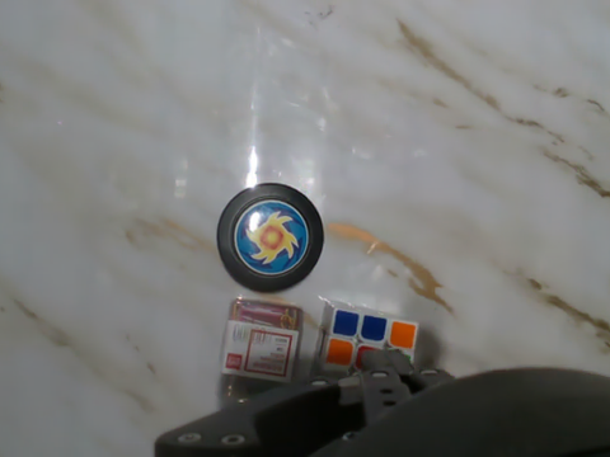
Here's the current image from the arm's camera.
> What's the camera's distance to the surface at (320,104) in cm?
~42.2 cm
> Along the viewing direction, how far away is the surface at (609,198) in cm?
~43.4 cm
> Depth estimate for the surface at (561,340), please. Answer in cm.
~42.7 cm
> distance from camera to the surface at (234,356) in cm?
~38.3 cm
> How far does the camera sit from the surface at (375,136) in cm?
~42.4 cm
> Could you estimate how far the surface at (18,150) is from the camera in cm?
~40.4 cm
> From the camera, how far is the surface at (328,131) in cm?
~42.2 cm
